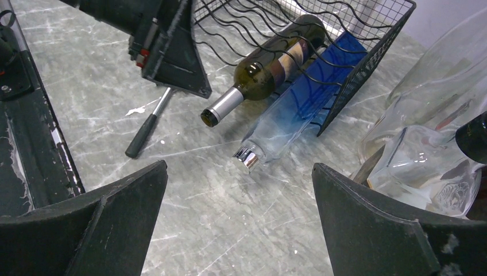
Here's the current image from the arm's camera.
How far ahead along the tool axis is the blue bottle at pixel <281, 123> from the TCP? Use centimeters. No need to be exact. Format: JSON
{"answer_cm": 16}
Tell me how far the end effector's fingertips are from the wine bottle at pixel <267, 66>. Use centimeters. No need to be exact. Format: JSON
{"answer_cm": 28}
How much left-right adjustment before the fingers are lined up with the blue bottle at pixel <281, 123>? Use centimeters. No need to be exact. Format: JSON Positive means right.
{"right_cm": 5}
